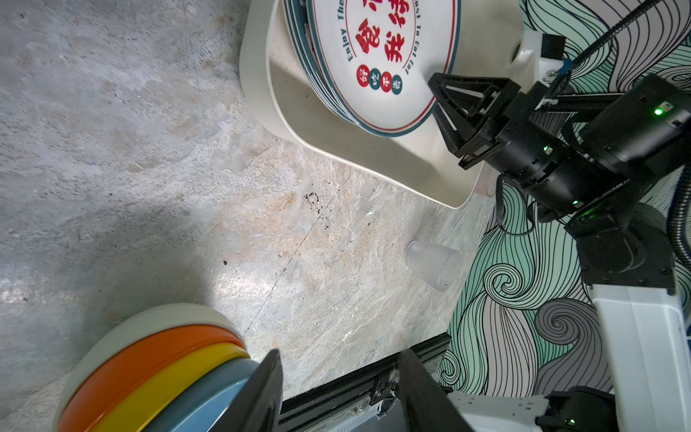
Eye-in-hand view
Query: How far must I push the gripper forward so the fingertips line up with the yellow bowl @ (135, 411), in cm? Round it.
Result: Approximately 1 centimeter.
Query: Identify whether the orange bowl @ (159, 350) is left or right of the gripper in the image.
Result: Left.
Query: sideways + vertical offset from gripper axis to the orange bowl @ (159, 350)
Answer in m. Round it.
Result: Go 0.11 meters to the left and 0.04 meters down.
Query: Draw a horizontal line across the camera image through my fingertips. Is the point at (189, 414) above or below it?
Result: In the camera image, the point at (189, 414) is below the fingertips.
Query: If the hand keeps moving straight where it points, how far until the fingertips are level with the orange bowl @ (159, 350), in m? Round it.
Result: Approximately 0.04 meters.
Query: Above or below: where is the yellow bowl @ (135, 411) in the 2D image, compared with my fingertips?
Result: In the 2D image, the yellow bowl @ (135, 411) is below the fingertips.
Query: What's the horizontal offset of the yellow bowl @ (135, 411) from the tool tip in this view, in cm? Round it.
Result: 10 centimeters to the left.
